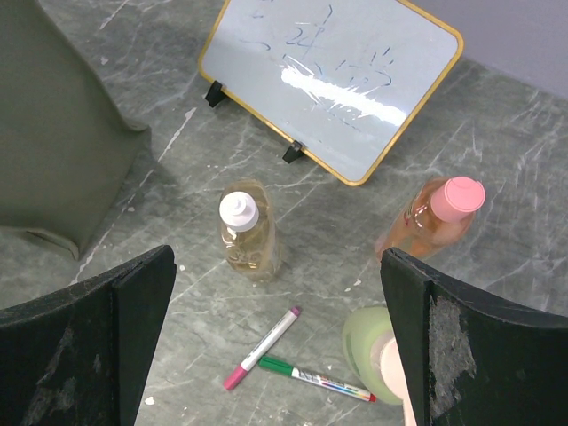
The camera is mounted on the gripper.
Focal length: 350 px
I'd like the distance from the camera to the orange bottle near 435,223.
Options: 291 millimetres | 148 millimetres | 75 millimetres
291 millimetres

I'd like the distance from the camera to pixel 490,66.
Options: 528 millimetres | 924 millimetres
528 millimetres

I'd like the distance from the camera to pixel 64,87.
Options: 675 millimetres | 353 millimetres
353 millimetres

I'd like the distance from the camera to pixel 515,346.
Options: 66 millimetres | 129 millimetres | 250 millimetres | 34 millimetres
66 millimetres

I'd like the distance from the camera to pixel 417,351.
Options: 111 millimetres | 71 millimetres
111 millimetres

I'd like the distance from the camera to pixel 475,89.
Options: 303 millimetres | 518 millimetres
518 millimetres

